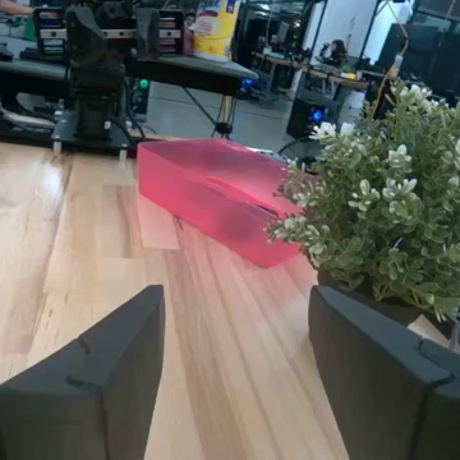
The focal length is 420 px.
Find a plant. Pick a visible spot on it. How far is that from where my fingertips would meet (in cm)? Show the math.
Where the fingertips would meet: pixel (241, 303), depth ≈ 10.9 cm
Plant: pixel (426, 222), depth ≈ 23.2 cm
Forward = object depth - fingertip depth = 23.2 - 10.9 = 12.3 cm
Right of the fingertips ≈ 11.6 cm
Down from the fingertips ≈ -2.4 cm
Straight-line distance = √(forward² + right² + down²) = √(12.3² + 11.6² + (-2.4)²) = 17.1 cm
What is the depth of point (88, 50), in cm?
50.2
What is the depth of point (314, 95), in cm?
473.6
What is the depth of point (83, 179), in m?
0.595
